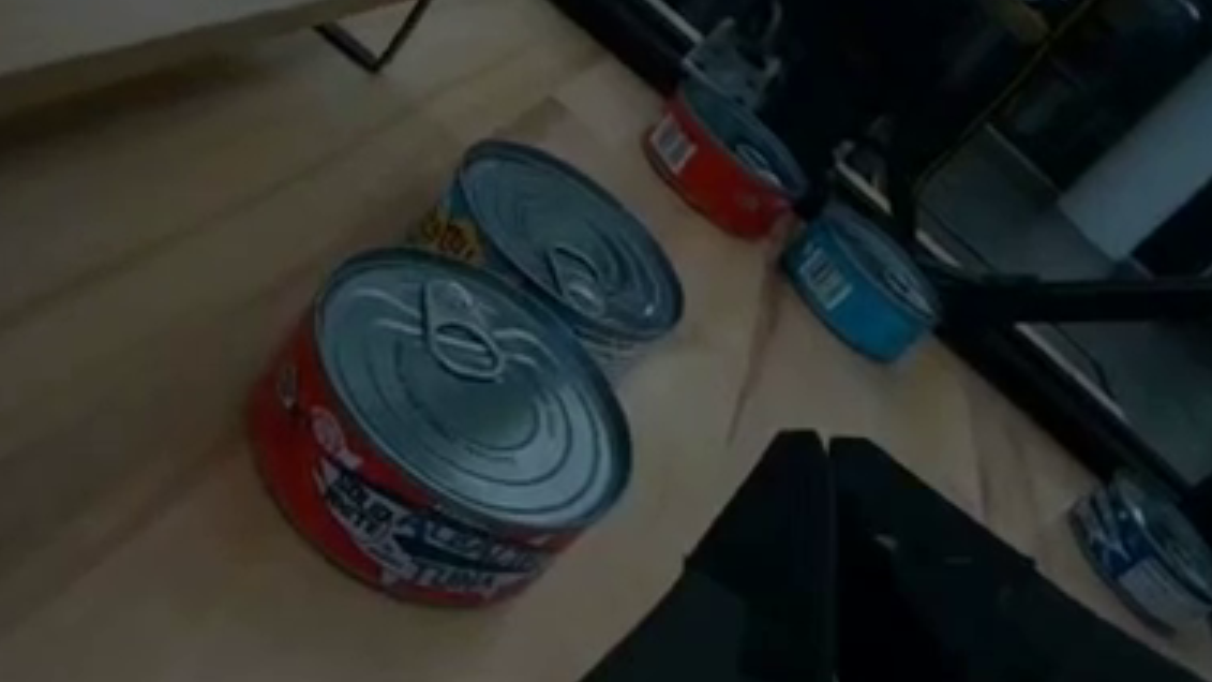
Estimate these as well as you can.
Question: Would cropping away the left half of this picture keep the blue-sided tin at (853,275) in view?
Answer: yes

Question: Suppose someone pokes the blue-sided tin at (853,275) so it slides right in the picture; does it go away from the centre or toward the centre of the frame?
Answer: away from the centre

